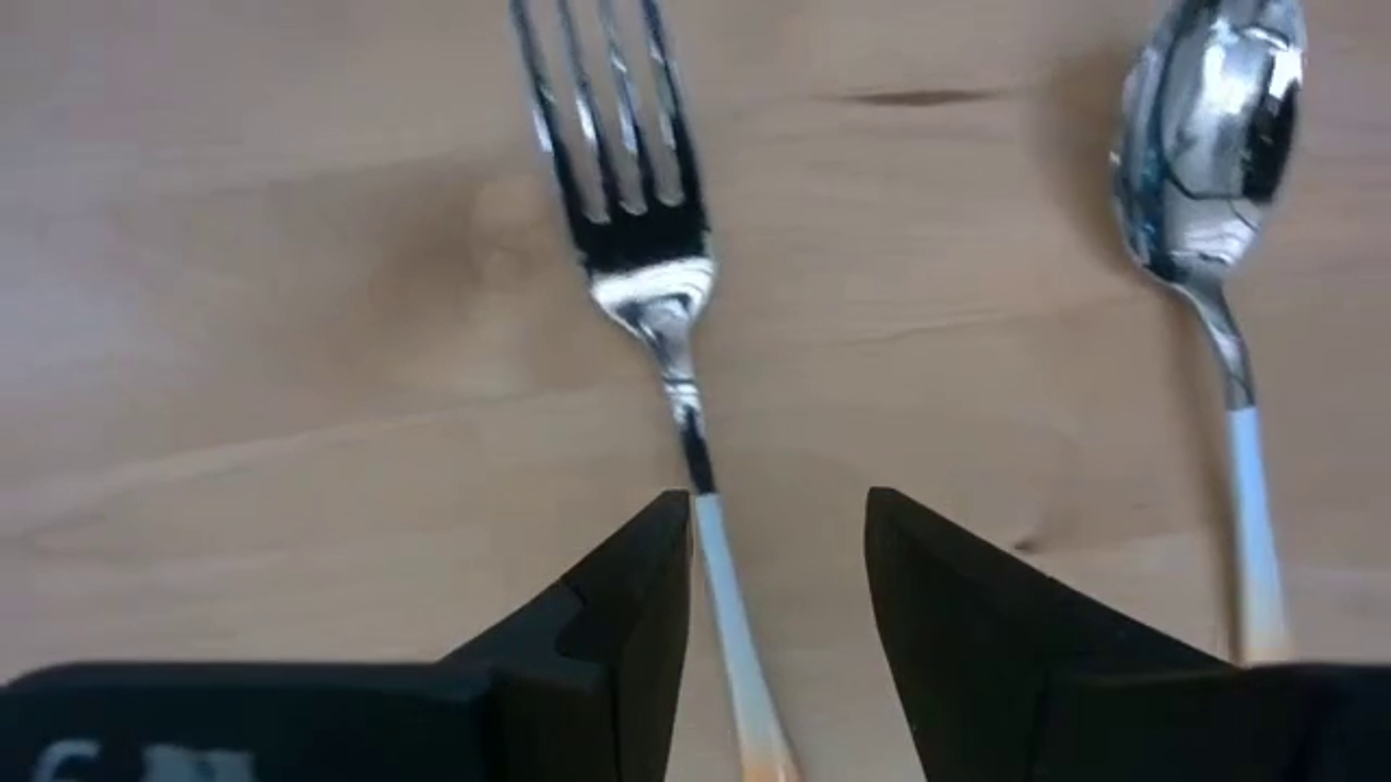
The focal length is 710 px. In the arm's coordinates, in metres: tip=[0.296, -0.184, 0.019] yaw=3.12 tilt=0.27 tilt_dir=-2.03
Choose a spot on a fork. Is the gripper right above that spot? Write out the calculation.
Fork: pixel (644, 253)
Going straight down, the gripper lands at: (733, 475)
Gap right in the picture ≈ -0.018 m
Gap up in the picture ≈ 0.044 m
Picture right, in the arm's axes = (cos(yaw), sin(yaw)) = (cos(3.12), sin(3.12)) = (-1.000, 0.022)
Picture up, in the arm's axes = (-sin(yaw), cos(yaw)) = (-0.022, -1.000)
Move = gap right × picture right + gap up × picture up = -0.018 × (-1.000, 0.022) + 0.044 × (-0.022, -1.000) = (0.017, -0.044) m
Goal = tip + move = (0.296, -0.184) + (0.017, -0.044) = (0.313, -0.228) m
Distance to move = √(0.017² + (-0.044)²) = 0.047 m
Lined up (within 0.02 m)? 0.047 ≥ 0.02, so no
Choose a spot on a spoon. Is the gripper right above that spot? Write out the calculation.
Spoon: pixel (1205, 142)
Going straight down, the gripper lands at: (733, 475)
Gap right in the picture ≈ 0.083 m
Gap up in the picture ≈ 0.063 m
Picture right, in the arm's axes = (cos(yaw), sin(yaw)) = (cos(3.12), sin(3.12)) = (-1.000, 0.022)
Picture up, in the arm's axes = (-sin(yaw), cos(yaw)) = (-0.022, -1.000)
Move = gap right × picture right + gap up × picture up = 0.083 × (-1.000, 0.022) + 0.063 × (-0.022, -1.000) = (-0.084, -0.061) m
Goal = tip + move = (0.296, -0.184) + (-0.084, -0.061) = (0.212, -0.245) m
Distance to move = √((-0.084)² + (-0.061)²) = 0.104 m
Lined up (within 0.02 m)? 0.104 ≥ 0.02, so no
